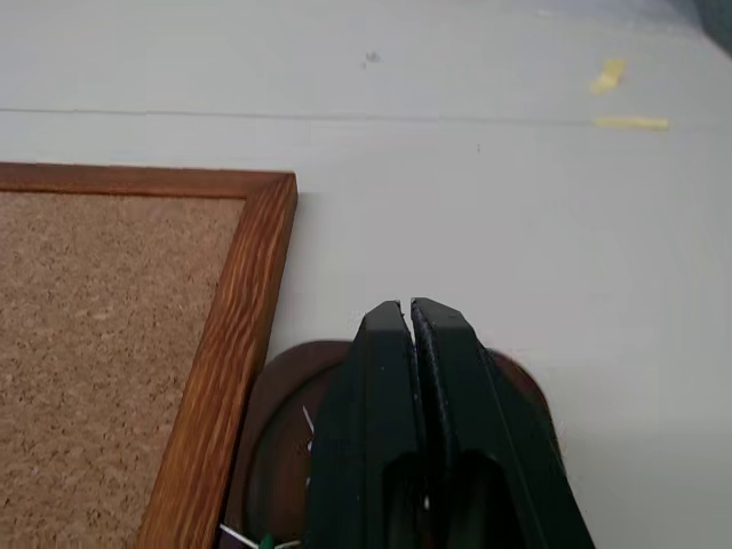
**Estimate the camera's range to the point at 303,190. Tell me briefly.**
The point at 303,190 sits 21.1cm from the camera.

**How far away does the point at 281,384 sit from the point where this was shot? Tell me briefly.**
Measured from the camera, the point at 281,384 is 13.4cm away.

**Can you tell how far the point at 22,219 is from the camera? Tell me briefly.**
Along the camera's viewing axis, the point at 22,219 is 18.0cm out.

**Using depth, how far is the point at 303,190 from the point at 105,436? Tell me briefly.**
Measured point to point, the point at 303,190 and the point at 105,436 are 12.9cm apart.

**Can you tell how far the point at 105,436 is from the camera? Tell me briefly.**
Measured from the camera, the point at 105,436 is 12.3cm away.

**Tell me the distance from the viewpoint to the point at 96,257. Tell me briefly.**
From the viewpoint of this photo, the point at 96,257 is 16.7cm away.

**distance from the point at 281,384 to the point at 280,510? Tell me briefly.**
The Euclidean distance from the point at 281,384 to the point at 280,510 measures 3.4cm.

